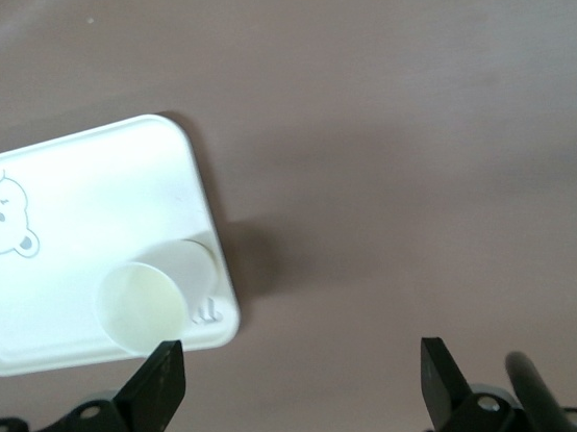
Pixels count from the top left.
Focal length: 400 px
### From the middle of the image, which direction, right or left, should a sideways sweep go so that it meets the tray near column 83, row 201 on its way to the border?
Left

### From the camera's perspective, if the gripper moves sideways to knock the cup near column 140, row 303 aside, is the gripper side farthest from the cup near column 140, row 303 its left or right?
Right

